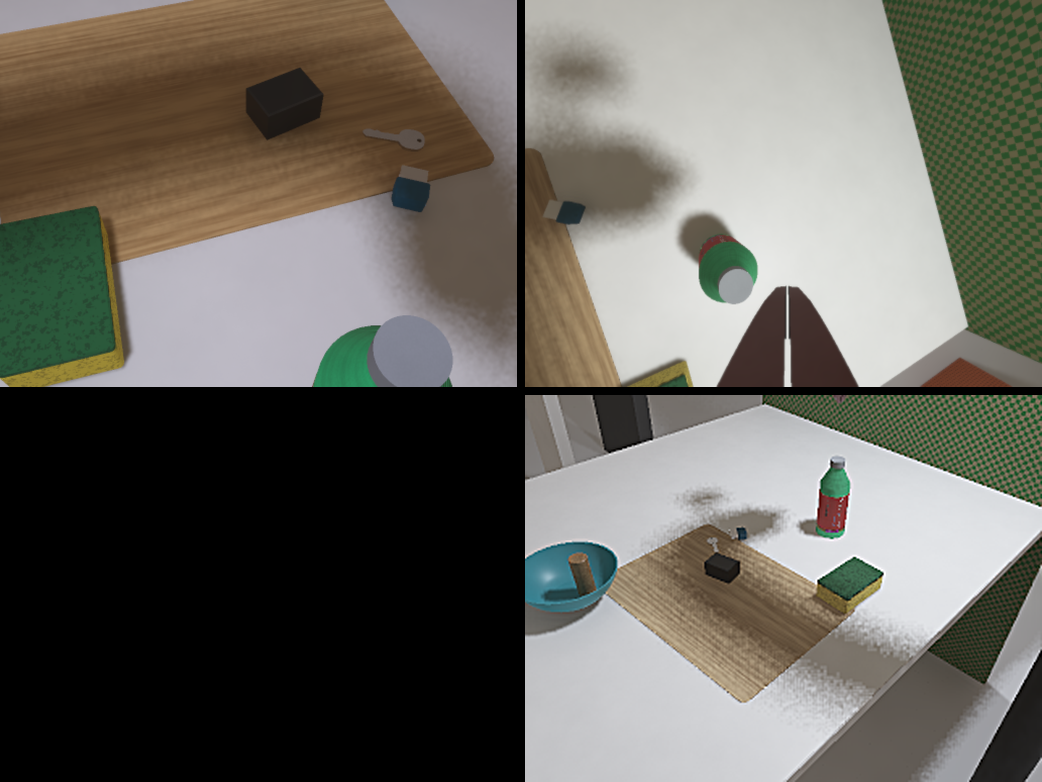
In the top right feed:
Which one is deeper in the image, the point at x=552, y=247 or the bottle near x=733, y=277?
the point at x=552, y=247
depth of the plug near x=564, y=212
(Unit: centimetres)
~29.4 cm
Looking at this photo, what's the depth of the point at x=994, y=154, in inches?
~15.7 in
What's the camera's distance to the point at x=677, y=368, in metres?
~0.325 m
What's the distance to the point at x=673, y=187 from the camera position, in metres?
~0.353 m
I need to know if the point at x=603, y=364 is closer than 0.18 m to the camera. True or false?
false
